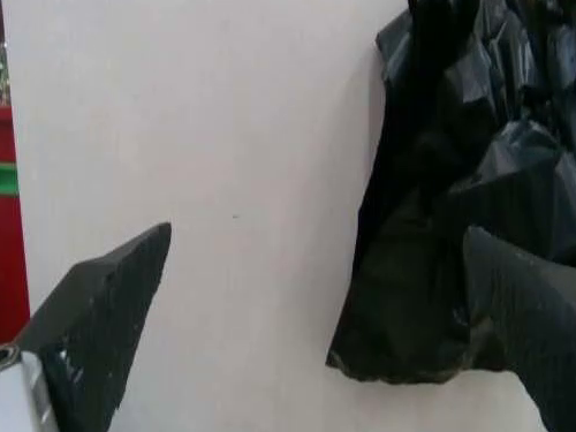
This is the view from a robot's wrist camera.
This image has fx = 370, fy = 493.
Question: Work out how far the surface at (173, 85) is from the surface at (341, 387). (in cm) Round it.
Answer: Roughly 40 cm.

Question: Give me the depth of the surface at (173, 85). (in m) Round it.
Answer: Depth: 0.47 m.

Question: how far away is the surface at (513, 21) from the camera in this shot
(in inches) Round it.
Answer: It's 16 in away.

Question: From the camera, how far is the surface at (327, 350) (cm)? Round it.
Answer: 54 cm or so.

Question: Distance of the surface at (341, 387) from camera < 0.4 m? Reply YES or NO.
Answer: NO.

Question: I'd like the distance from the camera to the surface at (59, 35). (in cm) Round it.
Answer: The surface at (59, 35) sits about 45 cm away.

